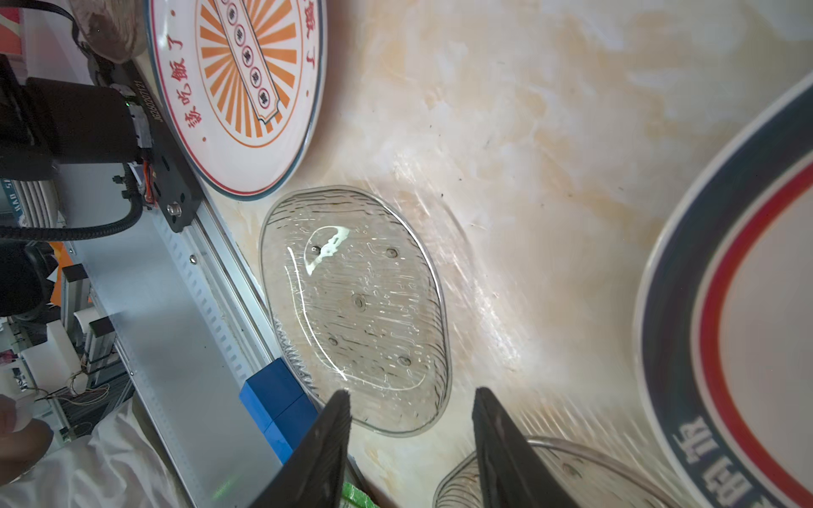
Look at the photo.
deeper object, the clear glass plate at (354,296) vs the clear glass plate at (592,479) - the clear glass plate at (354,296)
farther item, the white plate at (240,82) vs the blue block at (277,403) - the blue block
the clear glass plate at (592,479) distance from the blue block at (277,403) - 22.4 cm
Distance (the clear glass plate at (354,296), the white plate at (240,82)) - 15.7 cm
